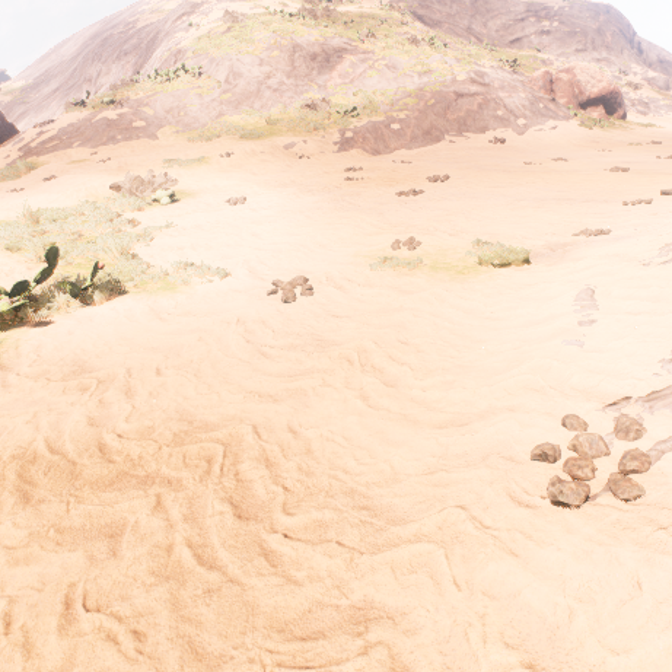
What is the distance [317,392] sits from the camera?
10.9 ft

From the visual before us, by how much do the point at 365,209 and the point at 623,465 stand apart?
25.6ft

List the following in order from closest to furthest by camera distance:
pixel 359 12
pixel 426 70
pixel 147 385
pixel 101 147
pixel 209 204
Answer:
pixel 147 385
pixel 209 204
pixel 101 147
pixel 426 70
pixel 359 12

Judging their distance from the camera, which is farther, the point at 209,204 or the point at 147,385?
the point at 209,204

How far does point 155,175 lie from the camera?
11362mm

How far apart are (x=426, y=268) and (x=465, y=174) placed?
8.22 metres

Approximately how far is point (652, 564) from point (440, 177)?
11982mm

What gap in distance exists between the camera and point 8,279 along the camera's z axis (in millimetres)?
6090

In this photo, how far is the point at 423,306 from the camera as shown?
459 cm

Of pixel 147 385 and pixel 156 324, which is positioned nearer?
pixel 147 385

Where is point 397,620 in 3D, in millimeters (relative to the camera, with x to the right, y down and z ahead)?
(238, 1095, 1791)

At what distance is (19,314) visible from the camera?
484cm

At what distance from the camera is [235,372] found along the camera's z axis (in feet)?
11.9

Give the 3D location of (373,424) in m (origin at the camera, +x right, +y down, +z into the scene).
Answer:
(0.24, 0.56, 2.94)

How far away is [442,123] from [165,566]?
20.7 m

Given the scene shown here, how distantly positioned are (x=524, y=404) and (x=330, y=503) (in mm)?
1282

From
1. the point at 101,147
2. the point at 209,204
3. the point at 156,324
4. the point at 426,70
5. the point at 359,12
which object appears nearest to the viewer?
the point at 156,324

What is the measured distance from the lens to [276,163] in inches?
548

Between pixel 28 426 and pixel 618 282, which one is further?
pixel 618 282

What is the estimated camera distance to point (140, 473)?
2.68 meters

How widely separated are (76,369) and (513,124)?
21.6m

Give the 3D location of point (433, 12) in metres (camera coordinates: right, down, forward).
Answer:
(8.09, -26.66, 38.19)

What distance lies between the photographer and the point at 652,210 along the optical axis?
7371 mm
